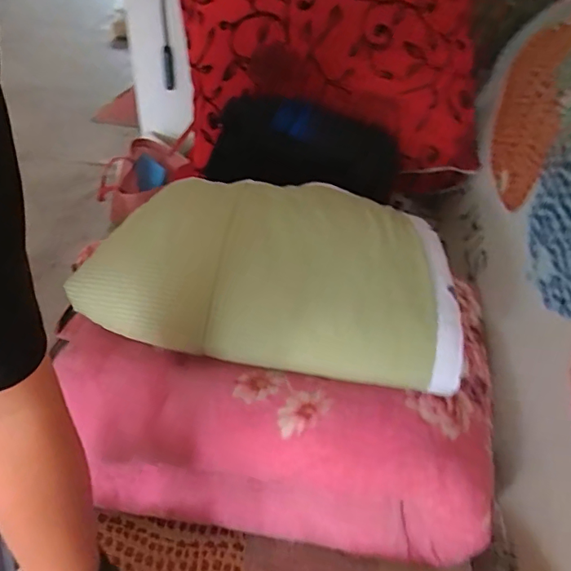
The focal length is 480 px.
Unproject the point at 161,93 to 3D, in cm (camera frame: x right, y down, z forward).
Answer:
(-44.6, -68.9, 172.0)

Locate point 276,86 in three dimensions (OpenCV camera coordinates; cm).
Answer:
(-1.7, -39.0, 93.7)

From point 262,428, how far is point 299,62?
0.708m

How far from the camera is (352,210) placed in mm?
640

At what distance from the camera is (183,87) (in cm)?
160.6

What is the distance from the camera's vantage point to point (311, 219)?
615 mm

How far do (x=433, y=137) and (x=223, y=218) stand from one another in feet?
1.706

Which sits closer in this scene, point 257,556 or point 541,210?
point 257,556

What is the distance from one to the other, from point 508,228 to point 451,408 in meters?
0.386

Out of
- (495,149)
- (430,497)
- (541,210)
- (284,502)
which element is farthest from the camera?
(495,149)

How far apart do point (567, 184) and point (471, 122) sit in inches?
13.03

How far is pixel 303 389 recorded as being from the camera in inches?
21.38

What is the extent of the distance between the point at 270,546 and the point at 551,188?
593 millimetres

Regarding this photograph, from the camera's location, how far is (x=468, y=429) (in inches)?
21.29

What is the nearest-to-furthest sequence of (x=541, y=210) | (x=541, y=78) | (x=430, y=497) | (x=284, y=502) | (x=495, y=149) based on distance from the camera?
(x=430, y=497) < (x=284, y=502) < (x=541, y=210) < (x=541, y=78) < (x=495, y=149)

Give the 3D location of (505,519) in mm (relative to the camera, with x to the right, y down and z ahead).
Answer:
(269, 286, 588)

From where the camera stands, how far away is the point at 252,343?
54.1cm

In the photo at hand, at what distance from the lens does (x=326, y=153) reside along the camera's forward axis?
86.3cm

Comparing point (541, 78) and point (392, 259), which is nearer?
point (392, 259)

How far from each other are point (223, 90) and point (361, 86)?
0.949 ft

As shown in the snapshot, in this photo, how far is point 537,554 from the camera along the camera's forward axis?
20.87 inches

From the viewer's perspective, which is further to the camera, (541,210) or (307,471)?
(541,210)

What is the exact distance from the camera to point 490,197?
0.877 metres
